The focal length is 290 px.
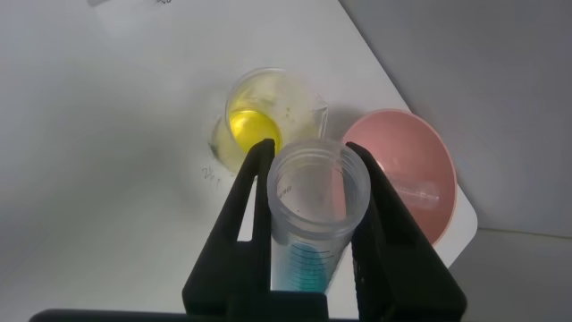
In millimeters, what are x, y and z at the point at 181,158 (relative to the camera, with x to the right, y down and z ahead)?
(-103, -5, 293)

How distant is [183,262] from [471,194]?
0.384m

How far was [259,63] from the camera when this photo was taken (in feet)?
1.092

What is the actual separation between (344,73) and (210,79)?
167 millimetres

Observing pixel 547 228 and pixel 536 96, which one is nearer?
pixel 536 96

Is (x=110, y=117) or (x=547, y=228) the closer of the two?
(x=110, y=117)

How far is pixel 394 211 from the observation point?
86 mm

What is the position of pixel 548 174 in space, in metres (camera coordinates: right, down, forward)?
(0.283, 0.011, 0.307)

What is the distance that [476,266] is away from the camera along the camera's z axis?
0.458 m

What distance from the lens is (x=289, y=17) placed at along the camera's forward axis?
352mm

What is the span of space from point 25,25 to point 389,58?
387mm

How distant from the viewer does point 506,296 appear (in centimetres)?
43.7

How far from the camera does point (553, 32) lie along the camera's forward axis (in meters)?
0.233

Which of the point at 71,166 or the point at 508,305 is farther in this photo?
the point at 508,305

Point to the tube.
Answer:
(318, 206)

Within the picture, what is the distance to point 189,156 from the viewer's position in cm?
29.6

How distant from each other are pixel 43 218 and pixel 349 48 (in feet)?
1.232

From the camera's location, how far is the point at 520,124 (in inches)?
11.69
